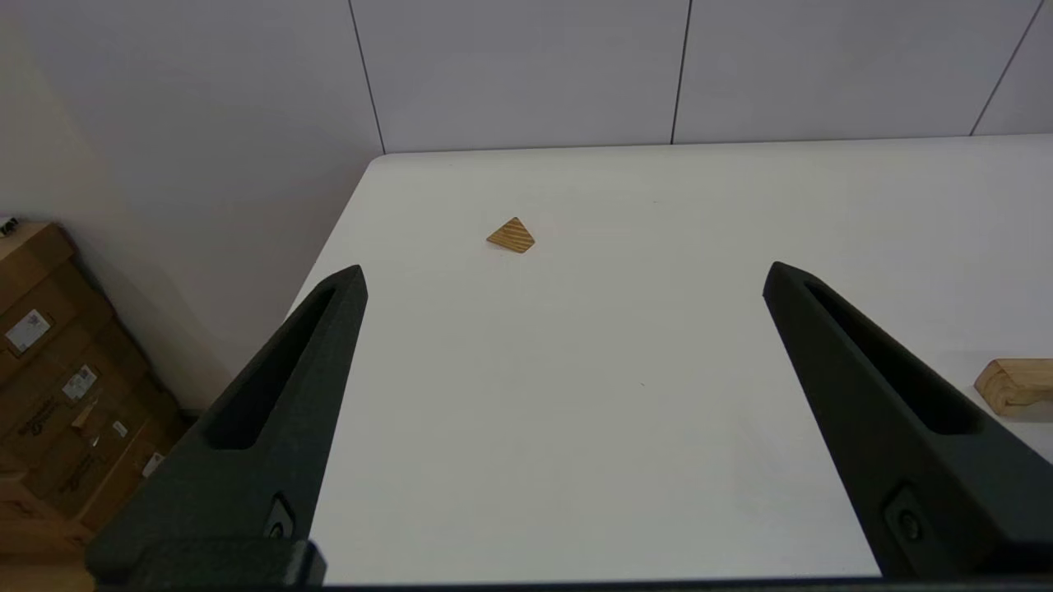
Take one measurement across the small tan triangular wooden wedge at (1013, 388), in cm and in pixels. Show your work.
Actual size: about 3.4 cm
Endpoints: (1013, 359), (1013, 408)
Apparent size = 408 - 359 = 49 px
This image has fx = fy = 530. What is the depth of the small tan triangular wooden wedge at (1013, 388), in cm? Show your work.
Distance from the camera = focal length * actual size / apparent size = 530 * 3.4 / 49 = 36.8 cm
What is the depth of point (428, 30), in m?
0.638
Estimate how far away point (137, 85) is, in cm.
69.3
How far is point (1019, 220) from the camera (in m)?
0.567
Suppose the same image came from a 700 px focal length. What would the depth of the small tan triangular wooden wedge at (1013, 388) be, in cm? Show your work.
Distance from the camera = focal length * actual size / apparent size = 700 * 3.4 / 49 = 48.6 cm
